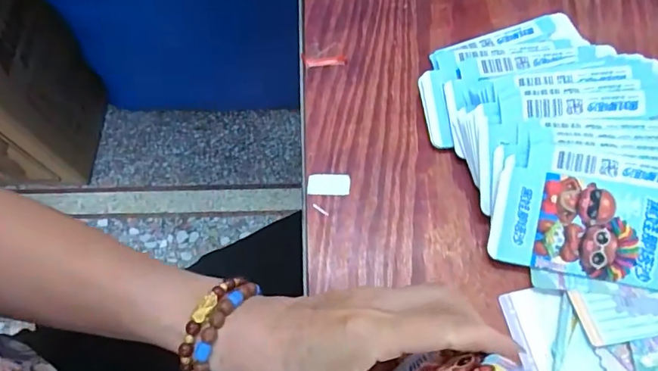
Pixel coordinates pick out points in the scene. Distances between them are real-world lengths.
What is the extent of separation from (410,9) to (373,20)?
3.8 cm

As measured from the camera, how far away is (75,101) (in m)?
1.088

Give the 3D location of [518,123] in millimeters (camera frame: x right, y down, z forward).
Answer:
(133, -43, 347)

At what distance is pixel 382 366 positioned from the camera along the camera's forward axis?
0.993 ft

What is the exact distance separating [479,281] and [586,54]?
208 millimetres

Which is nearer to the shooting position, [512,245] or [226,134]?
[512,245]

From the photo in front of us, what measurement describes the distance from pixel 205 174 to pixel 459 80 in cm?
83.2

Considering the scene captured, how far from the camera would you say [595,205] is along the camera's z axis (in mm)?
329

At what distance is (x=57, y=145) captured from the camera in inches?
38.99

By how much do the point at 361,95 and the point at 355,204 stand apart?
0.328 ft

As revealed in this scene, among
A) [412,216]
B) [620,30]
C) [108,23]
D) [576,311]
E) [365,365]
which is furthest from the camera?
[108,23]

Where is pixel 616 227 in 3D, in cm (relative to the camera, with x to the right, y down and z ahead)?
(19.1, 2.8, 32.6)

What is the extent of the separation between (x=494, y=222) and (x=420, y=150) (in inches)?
3.36

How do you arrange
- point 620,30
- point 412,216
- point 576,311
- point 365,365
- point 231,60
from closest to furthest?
point 365,365 < point 576,311 < point 412,216 < point 620,30 < point 231,60

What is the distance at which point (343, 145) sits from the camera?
39.5 centimetres

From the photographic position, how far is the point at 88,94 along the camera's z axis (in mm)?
1179

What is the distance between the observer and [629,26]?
1.410 ft

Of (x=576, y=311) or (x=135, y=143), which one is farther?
(x=135, y=143)

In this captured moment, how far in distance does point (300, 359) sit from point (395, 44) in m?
0.296

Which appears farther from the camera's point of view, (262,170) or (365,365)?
(262,170)

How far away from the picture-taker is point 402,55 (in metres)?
0.431

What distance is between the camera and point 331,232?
365 millimetres

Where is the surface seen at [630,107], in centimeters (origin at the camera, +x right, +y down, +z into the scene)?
(21.2, -5.5, 34.6)
